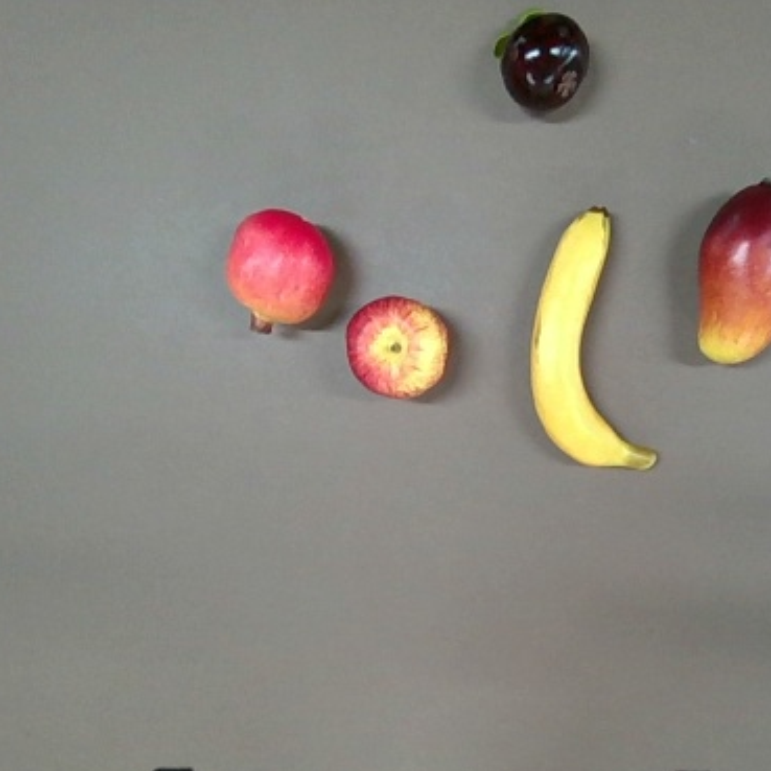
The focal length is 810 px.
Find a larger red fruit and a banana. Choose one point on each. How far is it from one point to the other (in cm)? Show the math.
Larger red fruit: at (281, 260), depth ≈ 55.9 cm
Banana: at (573, 425), depth ≈ 59.3 cm
Offset in the image plane ≈ 23.4 cm
Depth offset = 59.3 − 55.9 = 3.4 cm
Distance = √(offset in the image plane² + depth offset²) = √(23.4² + 3.4²) = 23.6 cm
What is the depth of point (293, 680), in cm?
68.8
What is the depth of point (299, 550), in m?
0.667
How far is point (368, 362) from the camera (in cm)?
57.0
